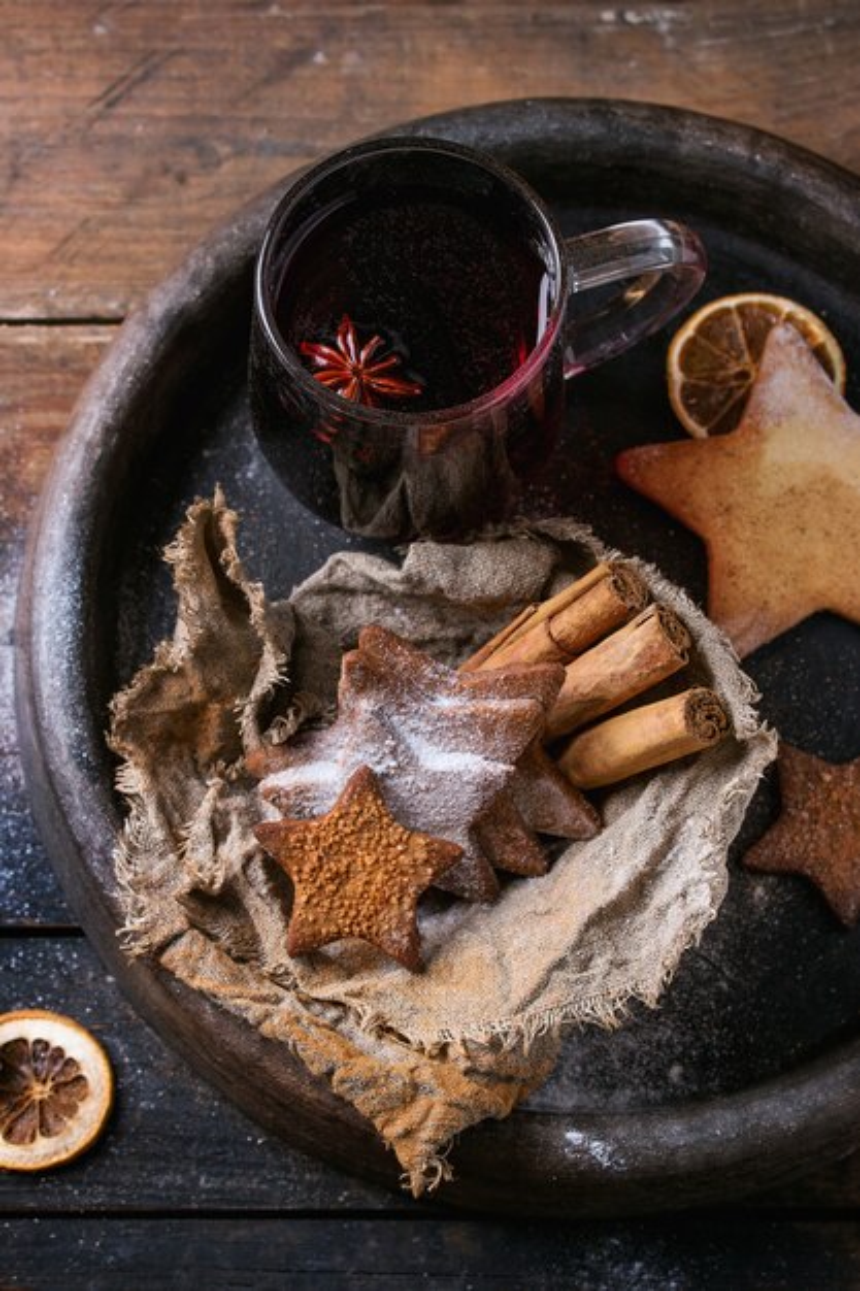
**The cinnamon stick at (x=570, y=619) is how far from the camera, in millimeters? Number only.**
728

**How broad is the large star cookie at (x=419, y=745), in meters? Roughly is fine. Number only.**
0.08

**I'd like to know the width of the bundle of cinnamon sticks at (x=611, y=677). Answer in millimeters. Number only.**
57

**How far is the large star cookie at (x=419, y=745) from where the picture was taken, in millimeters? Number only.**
711

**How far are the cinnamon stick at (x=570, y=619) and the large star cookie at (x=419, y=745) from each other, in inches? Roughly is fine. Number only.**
2

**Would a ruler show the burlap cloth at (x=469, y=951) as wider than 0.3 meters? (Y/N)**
N

